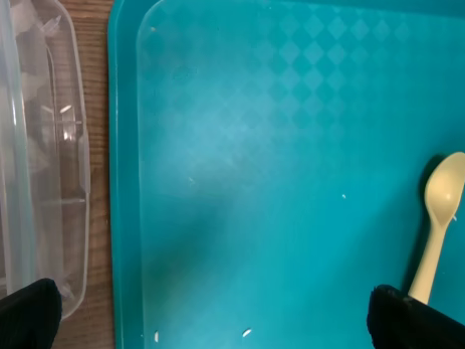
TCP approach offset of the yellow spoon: 144 mm
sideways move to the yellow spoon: 171 mm to the right
